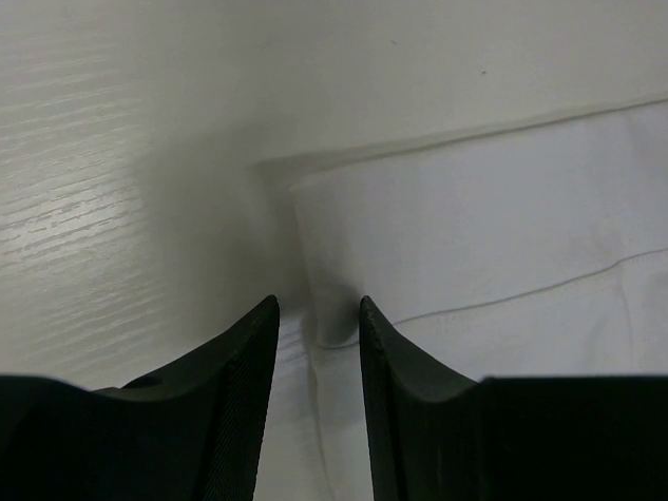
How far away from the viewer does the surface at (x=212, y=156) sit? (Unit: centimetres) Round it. 13 centimetres
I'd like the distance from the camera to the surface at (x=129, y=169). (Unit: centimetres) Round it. 13 centimetres
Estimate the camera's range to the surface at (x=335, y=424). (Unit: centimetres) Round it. 17 centimetres
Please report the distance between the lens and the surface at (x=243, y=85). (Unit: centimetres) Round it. 13 centimetres
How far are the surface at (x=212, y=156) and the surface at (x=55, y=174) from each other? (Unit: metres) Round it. 0.05 metres
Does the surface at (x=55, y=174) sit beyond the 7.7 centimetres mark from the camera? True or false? true
